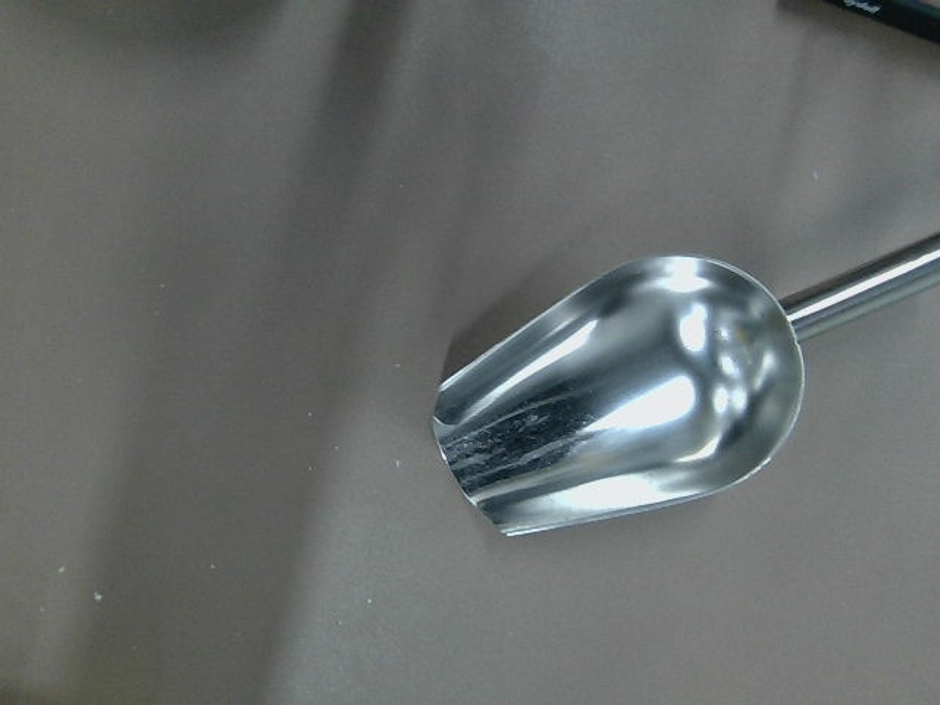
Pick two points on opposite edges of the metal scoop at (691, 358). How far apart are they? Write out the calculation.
Actual span ≈ 9.6 cm
Opposite edges: (669, 256), (721, 490)
Span in pixels = sqrt((721 - 669)^2 + (490 - 256)^2) = 240 px
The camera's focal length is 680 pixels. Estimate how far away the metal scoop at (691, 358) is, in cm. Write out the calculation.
Distance from the camera = focal length * actual span / span in pixels = 680 * 9.6 / 240 = 27.2 cm
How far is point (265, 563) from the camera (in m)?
0.300
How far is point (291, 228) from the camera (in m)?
0.291
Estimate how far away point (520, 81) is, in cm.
29.2
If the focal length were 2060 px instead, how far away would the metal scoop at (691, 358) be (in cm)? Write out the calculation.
Distance from the camera = focal length * actual span / span in pixels = 2060 * 9.6 / 240 = 82.4 cm
